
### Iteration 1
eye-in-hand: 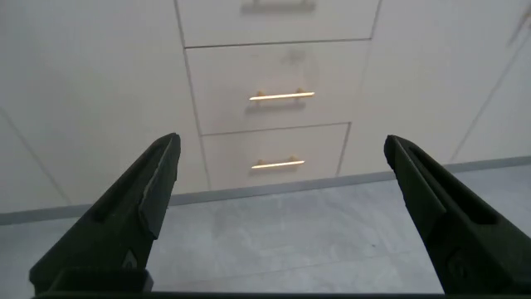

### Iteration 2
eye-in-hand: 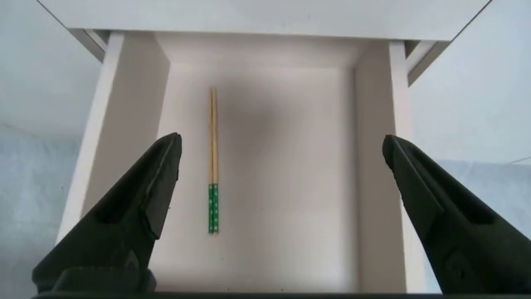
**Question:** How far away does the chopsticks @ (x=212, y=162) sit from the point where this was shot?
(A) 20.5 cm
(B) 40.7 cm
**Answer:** B

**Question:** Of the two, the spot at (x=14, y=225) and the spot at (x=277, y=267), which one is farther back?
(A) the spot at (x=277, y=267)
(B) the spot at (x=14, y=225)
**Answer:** B

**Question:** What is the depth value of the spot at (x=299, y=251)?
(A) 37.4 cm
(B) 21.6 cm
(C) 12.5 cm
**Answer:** A

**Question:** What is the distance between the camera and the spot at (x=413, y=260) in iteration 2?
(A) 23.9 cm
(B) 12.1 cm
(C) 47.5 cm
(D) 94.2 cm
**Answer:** A

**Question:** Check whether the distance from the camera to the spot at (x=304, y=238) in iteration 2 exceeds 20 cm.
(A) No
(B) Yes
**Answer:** B

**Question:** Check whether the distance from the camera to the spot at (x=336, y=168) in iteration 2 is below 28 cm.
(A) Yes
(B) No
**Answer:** B

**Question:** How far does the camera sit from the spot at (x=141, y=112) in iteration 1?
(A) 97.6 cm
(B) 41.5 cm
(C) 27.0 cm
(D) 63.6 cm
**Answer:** D

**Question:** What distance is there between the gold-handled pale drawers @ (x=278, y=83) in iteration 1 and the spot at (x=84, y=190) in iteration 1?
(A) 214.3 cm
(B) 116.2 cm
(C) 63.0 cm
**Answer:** C

